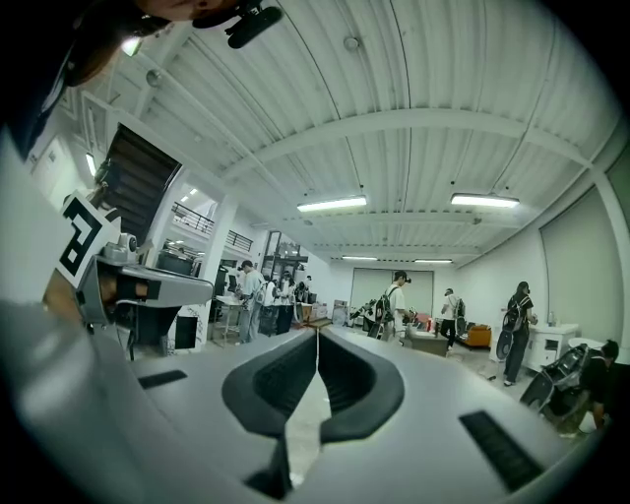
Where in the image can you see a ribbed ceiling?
[412,88]

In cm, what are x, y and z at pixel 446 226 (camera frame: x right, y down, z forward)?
(307.0, -66.6, 280.8)

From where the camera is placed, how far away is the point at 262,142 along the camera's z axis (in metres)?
1.654

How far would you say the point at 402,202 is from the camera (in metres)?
2.419

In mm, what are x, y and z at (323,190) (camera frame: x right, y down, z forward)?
(126, -1167, 2544)

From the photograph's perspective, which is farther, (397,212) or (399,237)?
(399,237)

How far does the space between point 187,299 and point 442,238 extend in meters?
4.871

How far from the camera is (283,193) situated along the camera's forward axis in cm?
271.6

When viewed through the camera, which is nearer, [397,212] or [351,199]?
[351,199]

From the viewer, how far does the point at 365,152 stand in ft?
5.412

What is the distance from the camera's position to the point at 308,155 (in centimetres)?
183.5

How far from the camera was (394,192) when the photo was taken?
7.403ft

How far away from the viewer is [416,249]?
4.112 m

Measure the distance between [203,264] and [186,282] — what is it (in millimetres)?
2706

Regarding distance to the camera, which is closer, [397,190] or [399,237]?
[397,190]

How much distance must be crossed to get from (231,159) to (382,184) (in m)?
2.474

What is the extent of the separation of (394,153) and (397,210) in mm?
1363

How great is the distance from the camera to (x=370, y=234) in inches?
156.52
